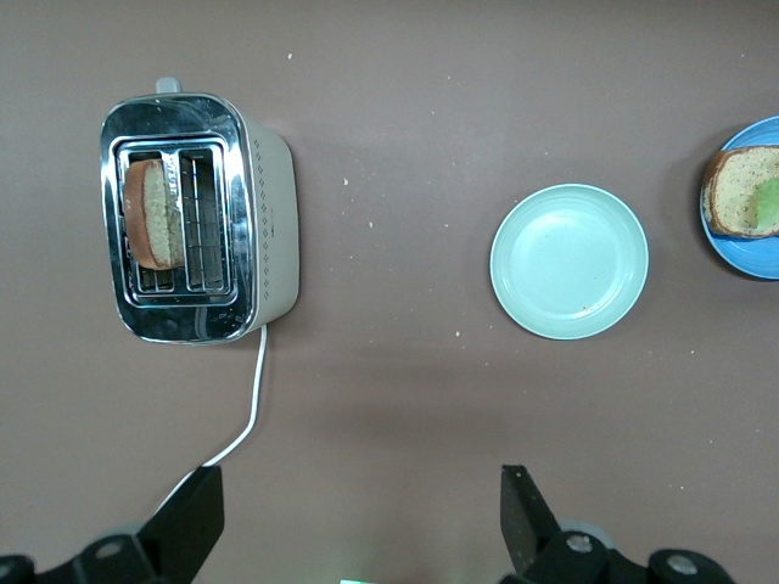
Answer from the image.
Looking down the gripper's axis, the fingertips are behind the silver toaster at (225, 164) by 11.9 in.
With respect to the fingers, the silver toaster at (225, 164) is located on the left.
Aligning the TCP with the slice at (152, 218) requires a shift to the left.
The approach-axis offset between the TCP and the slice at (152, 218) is 10.9 in.
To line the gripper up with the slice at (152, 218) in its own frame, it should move 8.3 in to the left and 4.4 in up.
